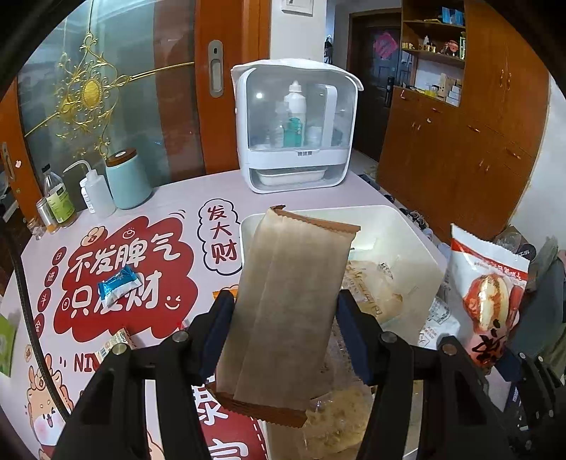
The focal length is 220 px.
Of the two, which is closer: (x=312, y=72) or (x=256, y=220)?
(x=256, y=220)

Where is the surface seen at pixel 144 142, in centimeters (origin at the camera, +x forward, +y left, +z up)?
(47.7, 38.5, 27.4)

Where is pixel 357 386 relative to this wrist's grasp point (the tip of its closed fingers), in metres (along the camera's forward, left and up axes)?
(0.033, -0.072, -0.104)

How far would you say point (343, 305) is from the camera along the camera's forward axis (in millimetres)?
103

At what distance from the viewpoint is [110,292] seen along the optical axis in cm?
25.9

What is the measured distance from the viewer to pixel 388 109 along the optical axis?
206.9cm

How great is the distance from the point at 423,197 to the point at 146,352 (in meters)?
2.012

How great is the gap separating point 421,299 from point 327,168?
1.160 ft

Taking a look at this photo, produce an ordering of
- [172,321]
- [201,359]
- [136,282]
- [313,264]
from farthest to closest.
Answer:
[136,282], [172,321], [313,264], [201,359]

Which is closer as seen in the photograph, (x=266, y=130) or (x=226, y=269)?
(x=226, y=269)

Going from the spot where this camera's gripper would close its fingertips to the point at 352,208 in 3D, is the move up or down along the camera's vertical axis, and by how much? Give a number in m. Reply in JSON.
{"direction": "up", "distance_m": 0.081}

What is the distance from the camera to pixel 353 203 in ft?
1.576

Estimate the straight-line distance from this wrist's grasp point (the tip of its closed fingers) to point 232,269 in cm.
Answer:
21.9

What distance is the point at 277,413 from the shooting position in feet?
0.314

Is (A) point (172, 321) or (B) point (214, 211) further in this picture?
(B) point (214, 211)

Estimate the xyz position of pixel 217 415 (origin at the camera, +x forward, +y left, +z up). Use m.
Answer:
(0.177, 0.071, -0.196)

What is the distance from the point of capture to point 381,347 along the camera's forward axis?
2.72 inches

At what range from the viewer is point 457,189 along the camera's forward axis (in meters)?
1.220

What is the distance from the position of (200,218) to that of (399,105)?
197.3cm

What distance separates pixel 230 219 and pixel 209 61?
0.410m

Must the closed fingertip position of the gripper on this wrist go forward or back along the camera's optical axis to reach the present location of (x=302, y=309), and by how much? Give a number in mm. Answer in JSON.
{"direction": "back", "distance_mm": 23}

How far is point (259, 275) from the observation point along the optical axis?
11.3cm

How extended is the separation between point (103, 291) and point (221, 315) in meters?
0.313

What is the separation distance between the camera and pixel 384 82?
193.9 centimetres

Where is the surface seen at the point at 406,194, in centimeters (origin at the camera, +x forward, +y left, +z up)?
(174.3, -115.0, 41.4)

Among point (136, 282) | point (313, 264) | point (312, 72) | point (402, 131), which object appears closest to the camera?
point (313, 264)

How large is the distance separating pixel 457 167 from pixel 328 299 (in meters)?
1.756
